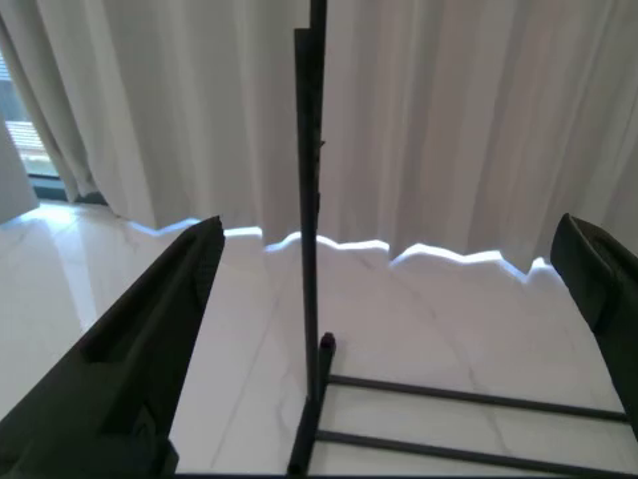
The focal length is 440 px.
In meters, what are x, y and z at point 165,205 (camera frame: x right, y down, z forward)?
(-0.511, -0.114, 1.498)

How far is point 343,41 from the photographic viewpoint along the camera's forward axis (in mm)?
1129

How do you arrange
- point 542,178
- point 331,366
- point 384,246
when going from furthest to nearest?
point 384,246 > point 542,178 > point 331,366

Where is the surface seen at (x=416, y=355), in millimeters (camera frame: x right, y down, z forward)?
(247, 292, 1062)

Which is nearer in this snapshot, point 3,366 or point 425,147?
point 3,366

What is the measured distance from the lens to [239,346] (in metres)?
1.101

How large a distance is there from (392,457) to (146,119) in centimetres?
114.7

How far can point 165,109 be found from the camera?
133.8 centimetres

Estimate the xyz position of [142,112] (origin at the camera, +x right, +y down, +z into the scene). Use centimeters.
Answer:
(-52.0, -37.8, 132.8)

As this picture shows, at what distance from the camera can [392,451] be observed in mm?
852

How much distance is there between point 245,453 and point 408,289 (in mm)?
645

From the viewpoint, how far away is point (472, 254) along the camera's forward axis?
1.391m

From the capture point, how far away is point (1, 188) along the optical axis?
1520 mm

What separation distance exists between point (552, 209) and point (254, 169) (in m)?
0.898

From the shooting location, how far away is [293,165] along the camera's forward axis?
1.336 metres

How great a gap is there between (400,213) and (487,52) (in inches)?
19.89

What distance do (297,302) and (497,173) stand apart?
2.283 feet

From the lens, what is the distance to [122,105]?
4.318ft

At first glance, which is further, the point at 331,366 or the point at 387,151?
the point at 387,151

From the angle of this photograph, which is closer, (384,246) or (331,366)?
(331,366)

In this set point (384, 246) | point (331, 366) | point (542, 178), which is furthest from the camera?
point (384, 246)

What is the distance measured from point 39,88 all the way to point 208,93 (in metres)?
0.538

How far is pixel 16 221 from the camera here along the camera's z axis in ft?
5.127
